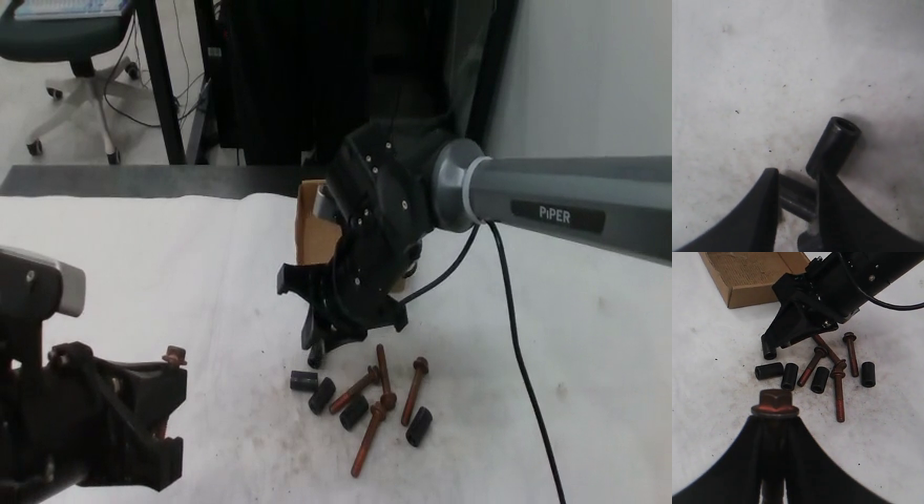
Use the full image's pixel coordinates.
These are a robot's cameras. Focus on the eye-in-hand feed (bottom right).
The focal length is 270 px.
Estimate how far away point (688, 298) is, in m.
0.395
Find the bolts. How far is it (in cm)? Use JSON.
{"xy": [839, 388], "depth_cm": 35.4}
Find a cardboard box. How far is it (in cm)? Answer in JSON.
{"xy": [756, 294], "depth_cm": 40.2}
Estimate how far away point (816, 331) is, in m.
0.314
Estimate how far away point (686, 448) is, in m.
0.271
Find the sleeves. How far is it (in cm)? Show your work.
Pixel: (769, 371)
Endpoints: (755, 373), (783, 368)
Apparent size = sqrt((783 - 755)**2 + (373 - 368)**2) = 28 px
Actual size ~ 3.6 cm
Depth = focal length * actual size / apparent size = 270 * 3.6 / 28 = 34.7 cm
